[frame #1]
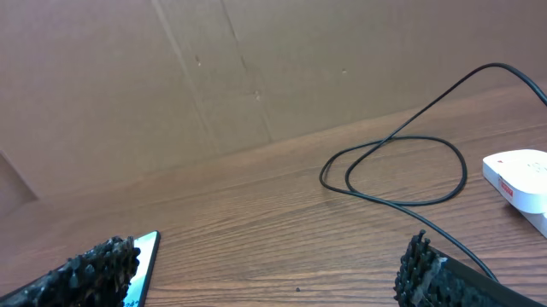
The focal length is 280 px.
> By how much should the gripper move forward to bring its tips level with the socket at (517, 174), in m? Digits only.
0.17
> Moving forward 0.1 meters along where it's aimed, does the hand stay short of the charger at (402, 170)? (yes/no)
yes
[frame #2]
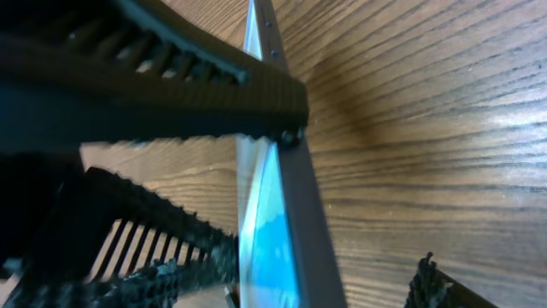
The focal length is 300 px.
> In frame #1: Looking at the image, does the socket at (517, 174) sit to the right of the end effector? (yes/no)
yes
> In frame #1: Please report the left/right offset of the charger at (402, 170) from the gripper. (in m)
right: 0.19
